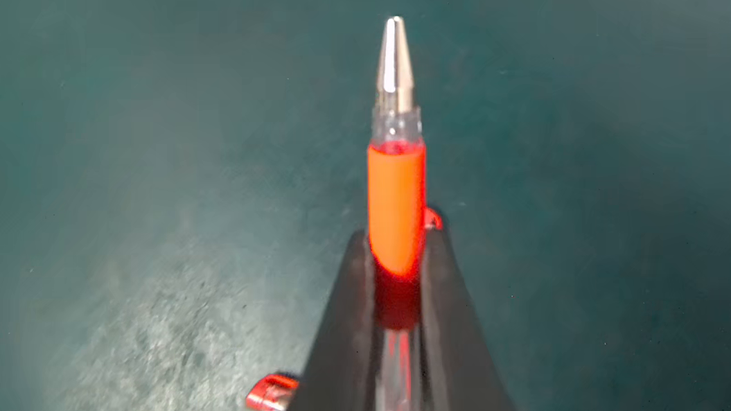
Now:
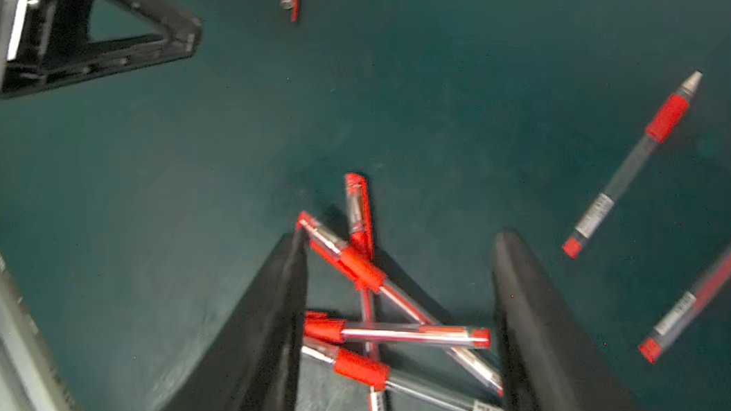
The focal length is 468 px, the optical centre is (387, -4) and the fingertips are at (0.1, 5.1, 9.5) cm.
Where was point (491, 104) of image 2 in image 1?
[630, 159]
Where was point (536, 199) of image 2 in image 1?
[698, 319]
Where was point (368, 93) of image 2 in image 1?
[452, 97]
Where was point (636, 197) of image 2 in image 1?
out of view
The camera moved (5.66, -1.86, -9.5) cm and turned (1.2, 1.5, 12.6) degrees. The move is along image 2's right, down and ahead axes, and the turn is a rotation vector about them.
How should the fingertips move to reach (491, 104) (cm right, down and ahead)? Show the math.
In image 1: (630, 159)
Lens distortion: small
With the camera's turn undone = (630, 159) rotated by (-1.2, -1.5, -12.6) degrees = (647, 112)
Disparity in x = 647 − 491 = 156 px
Pixels from centre = 647 − 387 = 260 px
Depth = (focal length × move right − pixels from centre × move ahead) / disparity = (468 × 5.66 − 260 × (-9.5)) / 156 = (2648.88 − (-2470)) / 156 = 5118.88 / 156 = 32.8 cm
Right of the camera ≈ 7.3 cm
Down from the camera ≈ 7.1 cm
Offset = (right, down, depth) − fingertips = (7.3, 7.1, 32.8) − (0.1, 5.1, 9.5) = (7.2, 2.0, 23.3) cm
Between the fingers? no
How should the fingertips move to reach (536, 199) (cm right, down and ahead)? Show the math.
In image 1: (698, 319)
Lens distortion: small
With the camera's turn undone = (698, 319) rotated by (-1.2, -1.5, -12.6) degrees = (748, 253)
Disparity in x = 748 − 536 = 212 px
Pixels from centre = 748 − 387 = 361 px
Depth = (focal length × move right − pixels from centre × move ahead) / disparity = (468 × 5.66 − 361 × (-9.5)) / 212 = (2648.88 − (-3429.5)) / 212 = 6078.38 / 212 = 28.7 cm
Right of the camera ≈ 9.1 cm
Down from the camera ≈ 11.6 cm
Offset = (right, down, depth) − fingertips = (9.1, 11.6, 28.7) − (0.1, 5.1, 9.5) = (9.0, 6.5, 19.2) cm
Between the fingers? no
